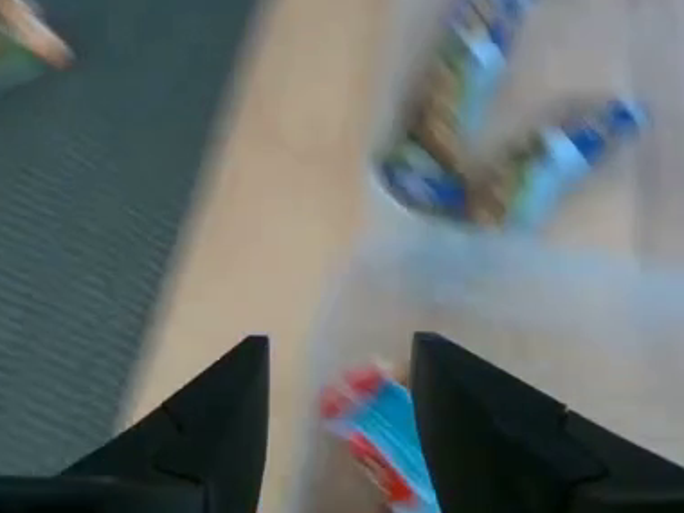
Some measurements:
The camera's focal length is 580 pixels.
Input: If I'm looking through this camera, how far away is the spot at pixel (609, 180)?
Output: Measured from the camera, the spot at pixel (609, 180) is 29.9 centimetres away.
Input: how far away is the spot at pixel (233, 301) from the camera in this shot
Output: Looking through the camera, the spot at pixel (233, 301) is about 24.9 centimetres away.
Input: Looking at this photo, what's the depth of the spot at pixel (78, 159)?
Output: Relative to the camera, the spot at pixel (78, 159) sits at a depth of 26.3 centimetres.
